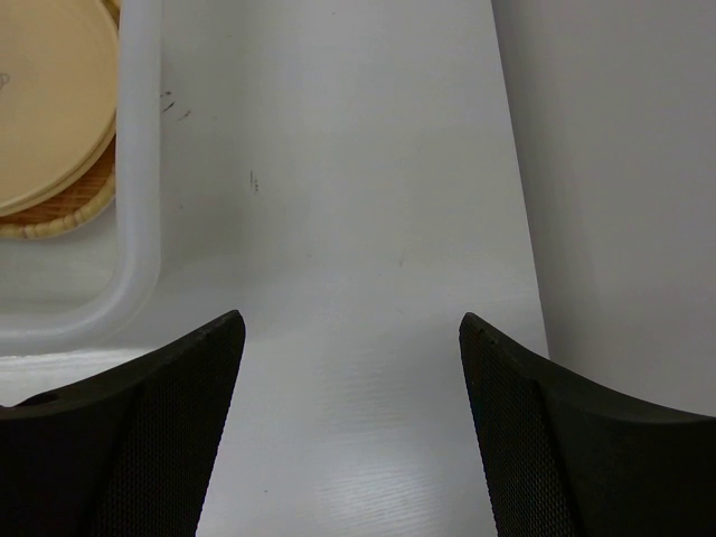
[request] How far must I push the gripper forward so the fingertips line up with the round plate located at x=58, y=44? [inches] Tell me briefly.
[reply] Roughly 8.8 in ahead of the tips.
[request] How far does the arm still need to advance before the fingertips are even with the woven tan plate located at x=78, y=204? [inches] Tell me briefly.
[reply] 5.4 in more.
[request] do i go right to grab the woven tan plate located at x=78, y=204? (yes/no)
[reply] no
